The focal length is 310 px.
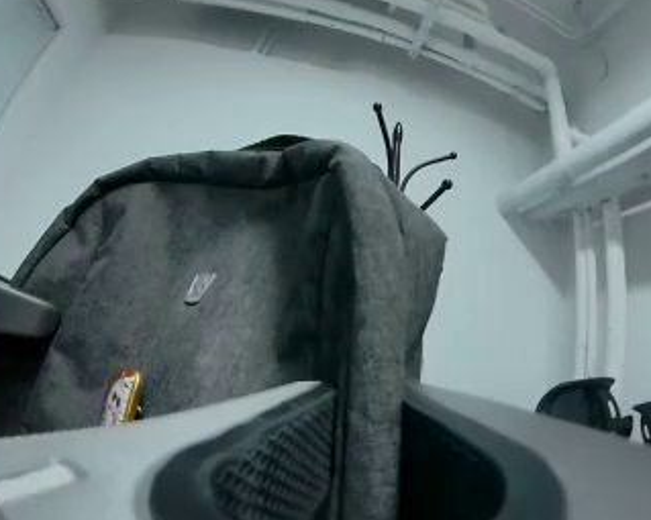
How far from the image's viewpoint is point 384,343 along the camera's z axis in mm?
100

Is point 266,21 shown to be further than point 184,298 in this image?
Yes

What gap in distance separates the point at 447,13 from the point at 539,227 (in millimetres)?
1334

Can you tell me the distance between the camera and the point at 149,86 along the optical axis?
1.477 m

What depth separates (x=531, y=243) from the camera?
1.561m

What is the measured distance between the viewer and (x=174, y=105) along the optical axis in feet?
4.830

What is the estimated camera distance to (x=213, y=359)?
154mm

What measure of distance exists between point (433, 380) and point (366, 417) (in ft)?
4.747

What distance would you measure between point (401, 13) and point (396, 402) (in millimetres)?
1843

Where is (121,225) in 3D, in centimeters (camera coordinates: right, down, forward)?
(-14.6, -2.2, 20.2)

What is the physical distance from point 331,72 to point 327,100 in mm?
222

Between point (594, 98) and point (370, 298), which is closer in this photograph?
point (370, 298)

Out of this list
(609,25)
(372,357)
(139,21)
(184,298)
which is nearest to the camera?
(372,357)

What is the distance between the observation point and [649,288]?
0.934m

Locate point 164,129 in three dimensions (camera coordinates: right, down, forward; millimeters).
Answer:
(-850, -654, 1442)

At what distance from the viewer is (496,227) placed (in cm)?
155.2

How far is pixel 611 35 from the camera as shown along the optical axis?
3.386 ft

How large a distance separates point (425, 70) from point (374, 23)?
538mm

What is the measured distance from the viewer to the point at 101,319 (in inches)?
6.99

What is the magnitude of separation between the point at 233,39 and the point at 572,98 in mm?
2100

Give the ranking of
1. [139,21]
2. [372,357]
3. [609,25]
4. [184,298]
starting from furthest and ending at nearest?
[139,21]
[609,25]
[184,298]
[372,357]

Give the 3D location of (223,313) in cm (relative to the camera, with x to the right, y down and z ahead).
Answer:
(-5.4, 2.8, 16.2)

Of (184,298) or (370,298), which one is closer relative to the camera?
(370,298)
